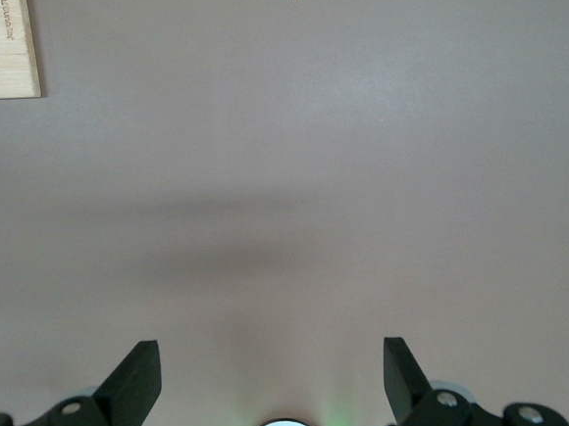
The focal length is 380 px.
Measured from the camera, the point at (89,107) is 622 millimeters away.
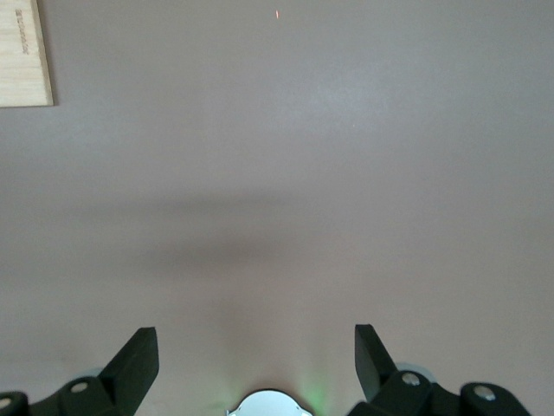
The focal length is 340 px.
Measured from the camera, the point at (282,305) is 676 millimeters away.
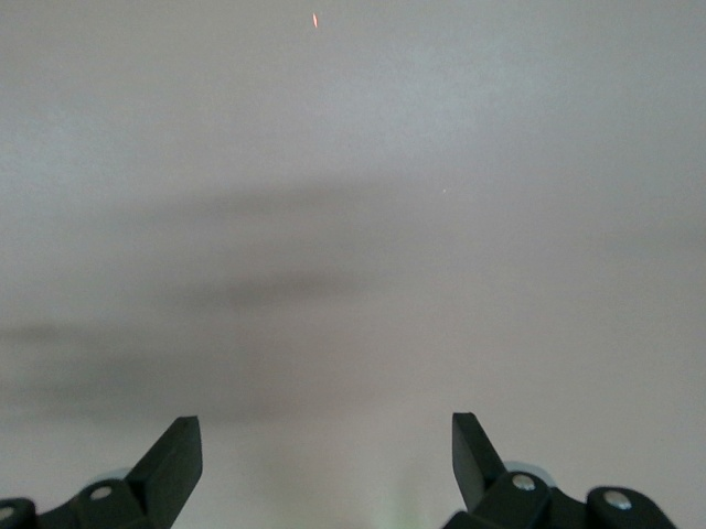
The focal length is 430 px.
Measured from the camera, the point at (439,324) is 539 millimeters away.
